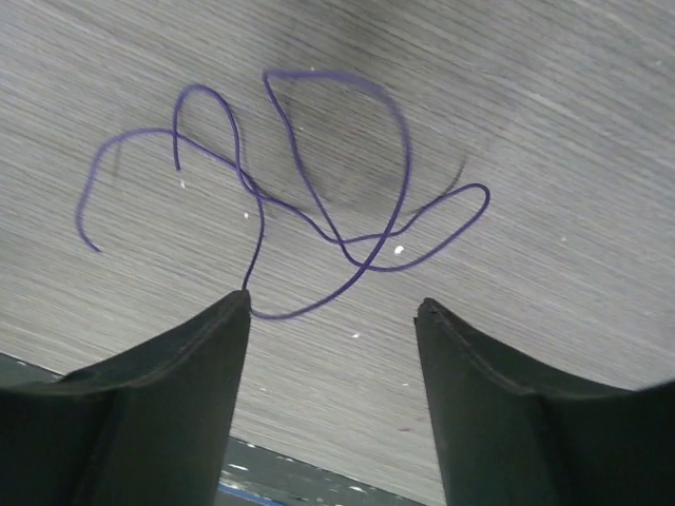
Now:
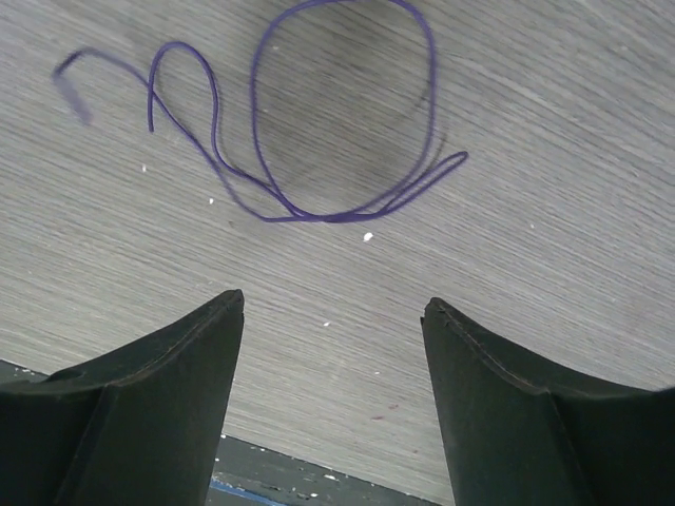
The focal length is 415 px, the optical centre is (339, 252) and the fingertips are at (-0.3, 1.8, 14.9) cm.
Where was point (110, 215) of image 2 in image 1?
[149, 229]
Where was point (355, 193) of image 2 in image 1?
[388, 207]
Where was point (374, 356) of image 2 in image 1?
[403, 368]
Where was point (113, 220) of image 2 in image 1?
[151, 234]
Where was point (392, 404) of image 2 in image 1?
[420, 416]
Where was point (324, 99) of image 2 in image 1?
[358, 117]
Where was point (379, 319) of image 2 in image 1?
[408, 331]
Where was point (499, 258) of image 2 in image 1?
[531, 272]
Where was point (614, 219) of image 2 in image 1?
[649, 232]
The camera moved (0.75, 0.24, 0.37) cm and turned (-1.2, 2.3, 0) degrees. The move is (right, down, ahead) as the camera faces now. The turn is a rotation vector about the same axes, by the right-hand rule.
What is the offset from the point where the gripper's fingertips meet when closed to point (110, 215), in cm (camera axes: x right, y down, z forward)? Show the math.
Same point in image 1: (149, 229)
Lens distortion: small, but the parallax is too slight for a reliable depth
Estimated depth ≈ 21.1 cm
Right of the camera ≈ -11.8 cm
Down from the camera ≈ -1.9 cm
Offset = (right, down, depth) − fingertips = (-11.8, -1.9, 21.1) − (-0.3, 1.8, 14.9) = (-11.5, -3.7, 6.2) cm
Is that point where the fingertips would close? no
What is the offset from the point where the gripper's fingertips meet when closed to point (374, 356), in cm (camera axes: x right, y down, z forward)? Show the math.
Same point in image 1: (403, 368)
Lens distortion: small
With the camera's turn undone = (403, 368) rotated by (1.2, -2.3, 0) degrees = (386, 358)
Shift in x = 386 − 374 = 12 px
Pixels from centre = 386 − 339 = 47 px
Depth = (focal length × move right − pixels from centre × move ahead) / shift = (415 × 0.75 − 47 × 0.37) / 12 = (311.25 − 17.39) / 12 = 293.86 / 12 = 24.5 cm
Right of the camera = (x − centre x) × depth / focal length = (374 − 339) × 24.5 / 415 = 2.1 cm
Down from the camera = (y − centre y) × depth / focal length = (356 − 252) × 24.5 / 415 = 6.1 cm
Offset = (right, down, depth) − fingertips = (2.1, 6.1, 24.5) − (-0.3, 1.8, 14.9) = (2.4, 4.3, 9.6) cm
Is that point where the fingertips would close? no
